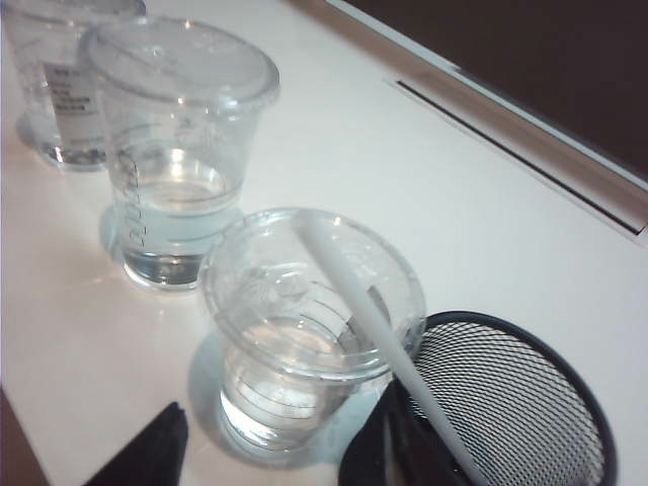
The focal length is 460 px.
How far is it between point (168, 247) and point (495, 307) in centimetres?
25.4

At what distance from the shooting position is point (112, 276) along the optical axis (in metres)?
0.30

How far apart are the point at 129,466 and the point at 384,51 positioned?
0.79 metres

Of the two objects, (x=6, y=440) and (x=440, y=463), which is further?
(x=6, y=440)

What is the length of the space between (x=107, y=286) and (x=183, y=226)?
0.07m

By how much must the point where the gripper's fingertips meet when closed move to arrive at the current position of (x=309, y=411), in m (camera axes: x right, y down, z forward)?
(0.000, 0.037, 0.104)

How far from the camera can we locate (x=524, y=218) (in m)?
0.48

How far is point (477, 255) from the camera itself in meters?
0.42

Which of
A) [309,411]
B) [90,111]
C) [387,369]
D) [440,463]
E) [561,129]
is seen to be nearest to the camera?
[440,463]

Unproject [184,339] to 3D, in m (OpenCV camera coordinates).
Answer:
(-0.087, 0.059, 0.277)

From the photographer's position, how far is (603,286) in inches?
16.98

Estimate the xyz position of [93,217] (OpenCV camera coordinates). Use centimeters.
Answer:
(-16.9, -1.7, 33.1)

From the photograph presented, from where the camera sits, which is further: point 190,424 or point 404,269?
point 190,424

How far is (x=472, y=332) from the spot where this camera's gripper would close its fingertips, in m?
0.14

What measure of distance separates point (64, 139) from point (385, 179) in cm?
28.5

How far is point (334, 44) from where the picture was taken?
736mm

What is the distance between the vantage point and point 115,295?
288mm

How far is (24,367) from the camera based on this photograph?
24.1 cm

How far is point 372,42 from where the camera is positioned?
0.79 meters

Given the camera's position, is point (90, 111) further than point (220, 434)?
Yes

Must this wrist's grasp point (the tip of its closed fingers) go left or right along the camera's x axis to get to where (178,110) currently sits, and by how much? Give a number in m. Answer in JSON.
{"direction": "left", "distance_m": 0.057}

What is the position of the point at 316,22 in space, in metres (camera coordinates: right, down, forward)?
(-0.023, -0.375, 0.791)

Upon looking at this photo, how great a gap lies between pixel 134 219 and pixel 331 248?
122 millimetres

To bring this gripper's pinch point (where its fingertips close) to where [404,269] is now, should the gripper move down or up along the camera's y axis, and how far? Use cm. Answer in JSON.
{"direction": "up", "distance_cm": 2.4}

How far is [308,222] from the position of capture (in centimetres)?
21.5

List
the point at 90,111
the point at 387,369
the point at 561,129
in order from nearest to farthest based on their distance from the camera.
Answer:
the point at 387,369
the point at 90,111
the point at 561,129
